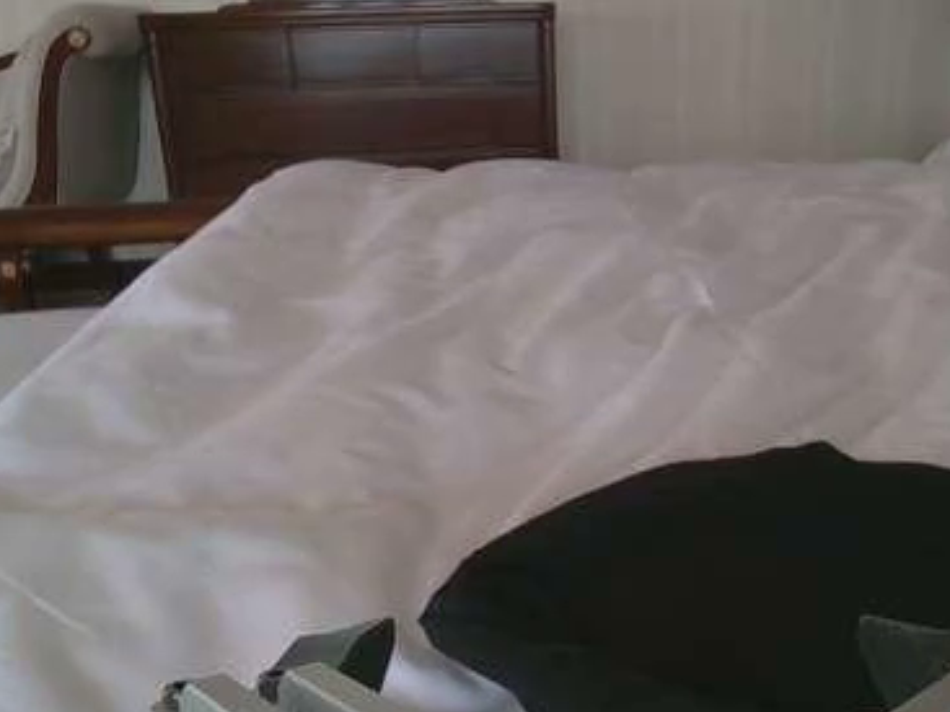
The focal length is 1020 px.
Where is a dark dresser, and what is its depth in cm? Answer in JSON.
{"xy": [267, 86], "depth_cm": 285.4}
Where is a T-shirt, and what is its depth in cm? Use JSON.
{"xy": [705, 591], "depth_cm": 39.5}
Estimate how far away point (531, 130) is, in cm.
298.7
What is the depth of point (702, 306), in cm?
79.0
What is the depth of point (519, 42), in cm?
290.5
